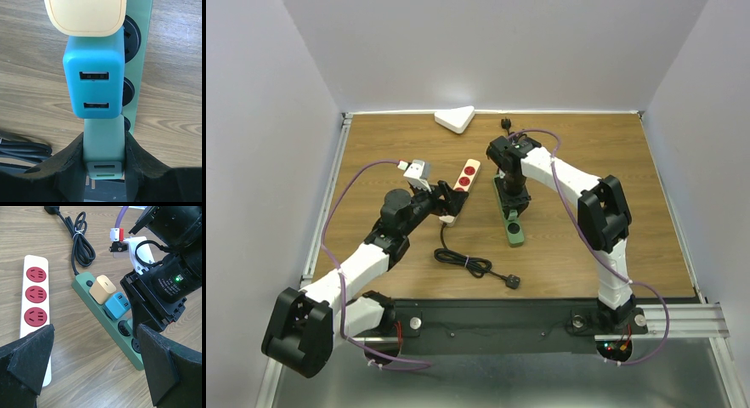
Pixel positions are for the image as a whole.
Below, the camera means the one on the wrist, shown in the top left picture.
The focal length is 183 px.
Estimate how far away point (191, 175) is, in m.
0.033
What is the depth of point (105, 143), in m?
0.115
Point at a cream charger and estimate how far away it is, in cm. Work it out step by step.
Location: (86, 15)
Opposite edges: (49, 18), (124, 18)
Size in the image = 124 - 49 = 75 px
Real size ~ 2.5 cm
Distance = focal length * real size / size in the image = 183 * 2.5 / 75 = 6.1 cm
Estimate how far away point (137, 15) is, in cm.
10.8
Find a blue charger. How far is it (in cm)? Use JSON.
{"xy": [94, 88], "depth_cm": 8.2}
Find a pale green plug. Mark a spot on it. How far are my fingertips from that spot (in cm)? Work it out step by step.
Where the fingertips would meet: at (106, 135), depth ~ 14.9 cm
Pale green plug: at (103, 143), depth ~ 11.5 cm
Ahead = object depth - fingertip depth = 11.5 - 14.9 = -3.4 cm
Right of the fingertips ~ 0.0 cm
Down from the fingertips ~ 0.1 cm
Straight-line distance = sqrt(ahead**2 + right**2 + down**2) = sqrt((-3.4)**2 + 0.0**2 + 0.1**2) = 3.4 cm
